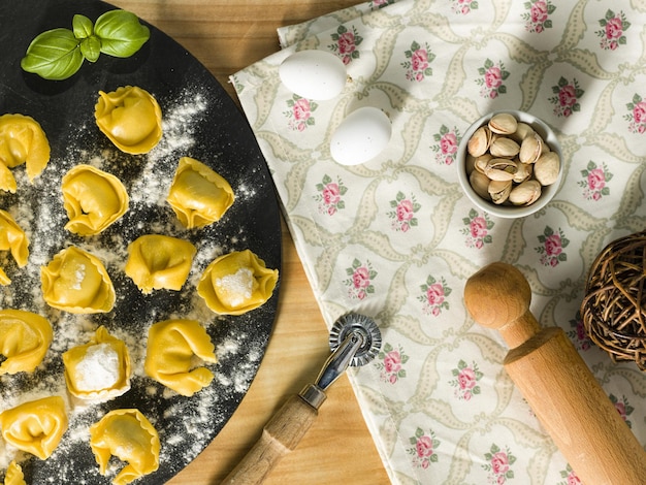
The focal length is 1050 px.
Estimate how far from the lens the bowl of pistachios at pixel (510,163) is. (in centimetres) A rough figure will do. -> 82
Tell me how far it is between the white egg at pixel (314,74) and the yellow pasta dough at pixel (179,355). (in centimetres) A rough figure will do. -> 25
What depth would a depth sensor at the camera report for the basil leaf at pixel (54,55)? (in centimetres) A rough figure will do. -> 84
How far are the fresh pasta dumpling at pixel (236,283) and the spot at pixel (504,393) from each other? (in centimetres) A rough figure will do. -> 24
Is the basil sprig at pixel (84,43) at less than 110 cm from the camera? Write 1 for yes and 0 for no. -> 1
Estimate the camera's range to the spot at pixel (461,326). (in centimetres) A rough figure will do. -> 88
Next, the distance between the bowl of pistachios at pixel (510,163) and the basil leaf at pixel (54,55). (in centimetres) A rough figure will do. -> 37
